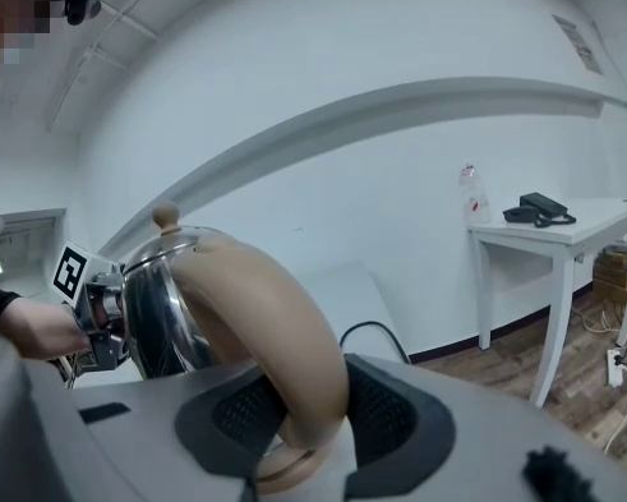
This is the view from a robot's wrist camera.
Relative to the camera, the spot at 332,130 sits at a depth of 34.2 inches.
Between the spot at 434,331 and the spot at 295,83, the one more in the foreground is the spot at 295,83.
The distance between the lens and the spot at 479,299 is 32.9 inches.
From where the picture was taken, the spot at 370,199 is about 35.0 inches away.
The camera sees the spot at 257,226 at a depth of 40.2 inches.
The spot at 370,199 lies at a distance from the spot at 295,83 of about 26.0 inches.
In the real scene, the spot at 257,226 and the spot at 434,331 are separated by 45.2 inches, point to point.
